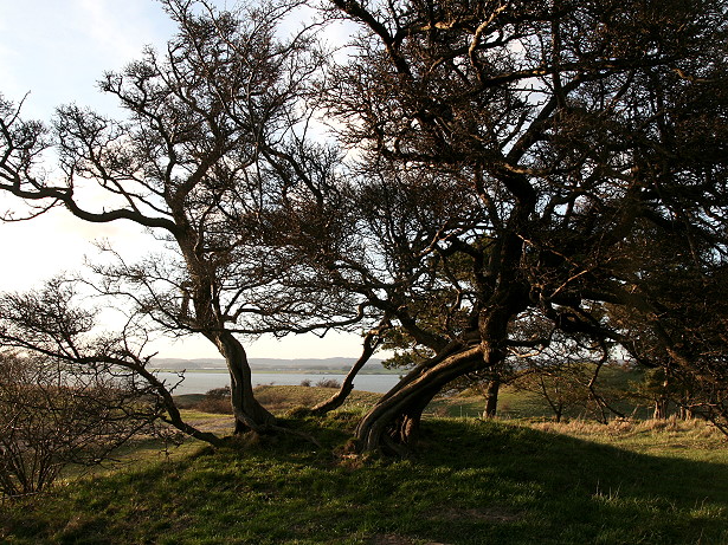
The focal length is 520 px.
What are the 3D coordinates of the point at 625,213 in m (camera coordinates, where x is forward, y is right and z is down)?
(7.45, 3.77, -0.85)

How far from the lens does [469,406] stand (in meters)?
35.5

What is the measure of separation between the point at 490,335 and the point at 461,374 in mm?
1447

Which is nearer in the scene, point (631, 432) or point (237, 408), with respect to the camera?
point (237, 408)

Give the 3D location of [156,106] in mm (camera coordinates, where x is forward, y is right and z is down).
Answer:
(13254, -5328, -4262)

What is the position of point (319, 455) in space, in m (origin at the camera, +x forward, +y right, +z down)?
(10.68, -0.93, 3.79)

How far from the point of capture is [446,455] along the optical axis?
1026 cm

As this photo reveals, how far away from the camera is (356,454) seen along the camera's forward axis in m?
10.3

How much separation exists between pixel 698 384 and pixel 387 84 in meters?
6.49

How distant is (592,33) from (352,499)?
8.02 metres

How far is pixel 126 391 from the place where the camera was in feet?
33.0

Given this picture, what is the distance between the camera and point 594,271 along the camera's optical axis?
7.71 metres

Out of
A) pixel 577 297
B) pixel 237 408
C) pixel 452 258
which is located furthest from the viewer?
pixel 452 258

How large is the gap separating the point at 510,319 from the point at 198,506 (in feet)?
22.0

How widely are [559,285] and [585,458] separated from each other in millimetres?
4373

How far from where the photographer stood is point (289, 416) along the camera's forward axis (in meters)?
13.4

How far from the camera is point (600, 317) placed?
1542cm

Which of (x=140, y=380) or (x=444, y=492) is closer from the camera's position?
(x=444, y=492)

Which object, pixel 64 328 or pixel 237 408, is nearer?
pixel 64 328

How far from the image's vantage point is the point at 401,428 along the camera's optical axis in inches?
427

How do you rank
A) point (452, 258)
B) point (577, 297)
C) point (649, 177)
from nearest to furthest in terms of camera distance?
point (649, 177)
point (577, 297)
point (452, 258)

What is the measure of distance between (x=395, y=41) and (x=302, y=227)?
344cm

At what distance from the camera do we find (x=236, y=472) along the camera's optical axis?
10.3 m
